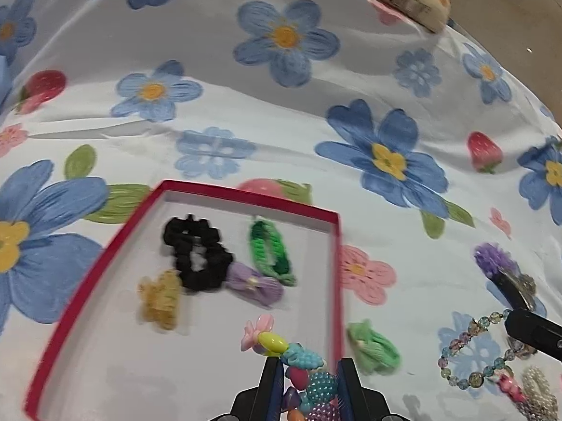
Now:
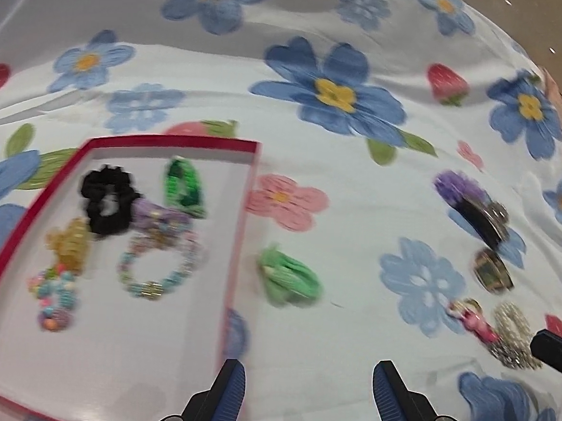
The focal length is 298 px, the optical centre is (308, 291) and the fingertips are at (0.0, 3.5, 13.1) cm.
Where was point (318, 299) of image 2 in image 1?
[397, 368]
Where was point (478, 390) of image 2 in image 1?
out of view
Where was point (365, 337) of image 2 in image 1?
[430, 401]
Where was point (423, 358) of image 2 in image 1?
[472, 416]
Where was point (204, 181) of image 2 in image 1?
[288, 247]
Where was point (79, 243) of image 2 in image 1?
[174, 297]
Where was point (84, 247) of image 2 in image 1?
[176, 301]
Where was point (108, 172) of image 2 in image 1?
[192, 223]
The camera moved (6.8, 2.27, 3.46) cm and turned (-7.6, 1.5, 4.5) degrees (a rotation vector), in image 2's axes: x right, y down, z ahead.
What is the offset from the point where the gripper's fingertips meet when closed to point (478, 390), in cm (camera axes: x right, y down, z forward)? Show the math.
In image 1: out of view, so can't triangulate
Depth by eye ≈ 19.9 cm
Right of the camera ≈ 13.4 cm
Down from the camera ≈ 7.9 cm
Offset = (right, down, depth) - fingertips = (13.4, 7.9, 19.9) - (0.0, 3.5, 13.1) = (13.4, 4.4, 6.8) cm
Between the fingers? no
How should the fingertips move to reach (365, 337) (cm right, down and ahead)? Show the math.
In image 1: (430, 401)
Lens distortion: too large to triangulate
Depth by eye ≈ 21.7 cm
Right of the camera = (x - centre x) × depth / focal length = (365 - 308) × 21.7 / 298 = 4.2 cm
Down from the camera = (y - centre y) × depth / focal length = (337 - 291) × 21.7 / 298 = 3.3 cm
Offset = (right, down, depth) - fingertips = (4.2, 3.3, 21.7) - (0.0, 3.5, 13.1) = (4.2, -0.2, 8.6) cm
Between the fingers? no
